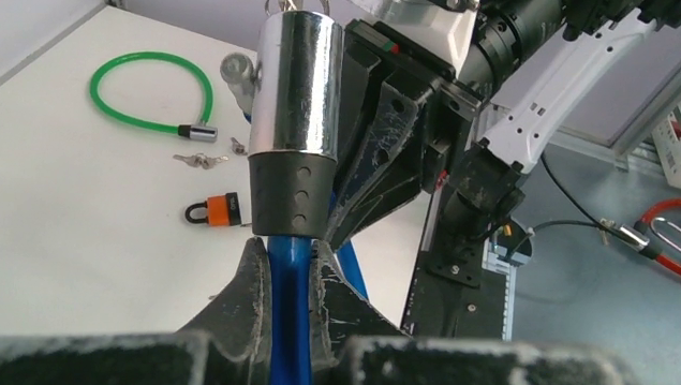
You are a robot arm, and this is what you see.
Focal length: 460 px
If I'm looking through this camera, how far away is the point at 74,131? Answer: 66 cm
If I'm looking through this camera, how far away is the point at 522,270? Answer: 65 cm
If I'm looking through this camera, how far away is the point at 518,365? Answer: 3 cm
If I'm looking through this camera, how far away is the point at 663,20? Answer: 47 cm
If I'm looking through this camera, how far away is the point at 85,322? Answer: 49 cm
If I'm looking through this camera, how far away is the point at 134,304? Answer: 52 cm
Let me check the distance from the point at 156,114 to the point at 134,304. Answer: 33 cm
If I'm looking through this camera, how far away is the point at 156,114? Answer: 72 cm
